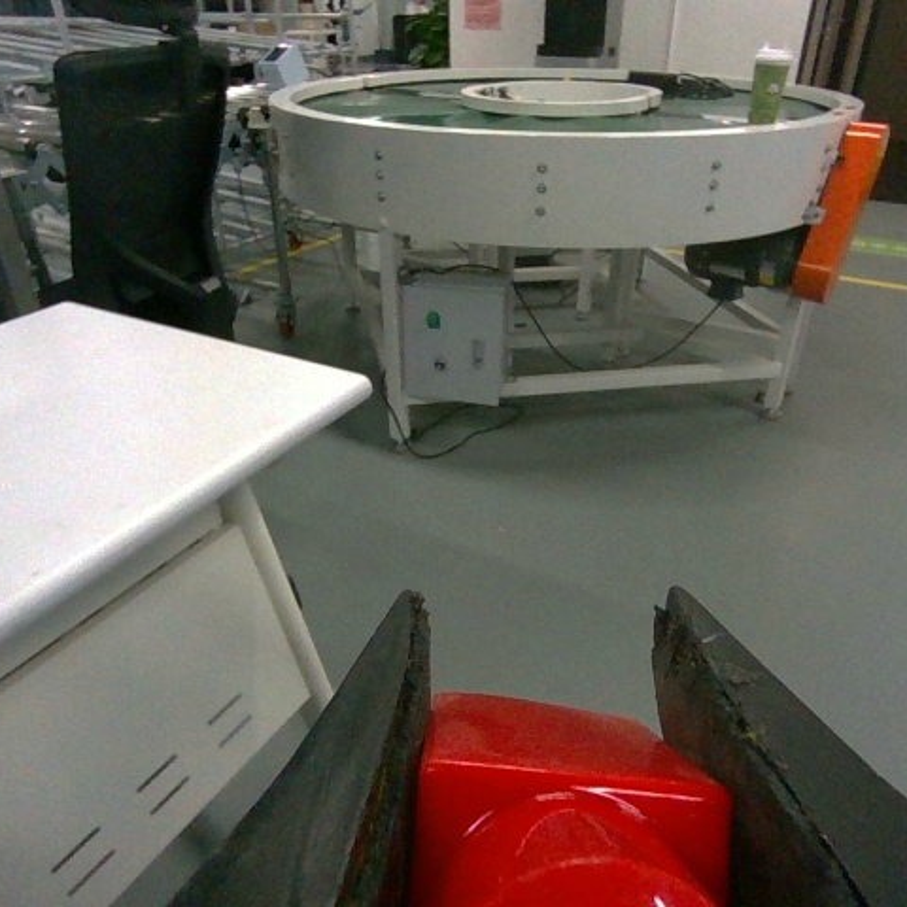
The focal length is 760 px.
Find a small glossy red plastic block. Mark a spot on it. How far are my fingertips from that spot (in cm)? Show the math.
Where the fingertips would meet: pixel (532, 643), depth ≈ 10.1 cm
Small glossy red plastic block: pixel (497, 754), depth ≈ 7.6 cm
Ahead = object depth − fingertip depth = 7.6 − 10.1 = -2.5 cm
Right of the fingertips ≈ -0.6 cm
Down from the fingertips ≈ 0.6 cm
Distance = √(ahead² + right² + down²) = √((-2.5)² + (-0.6)² + 0.6²) = 2.6 cm
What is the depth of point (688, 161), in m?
1.62
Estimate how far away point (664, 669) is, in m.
0.10
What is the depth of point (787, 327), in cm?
216.3
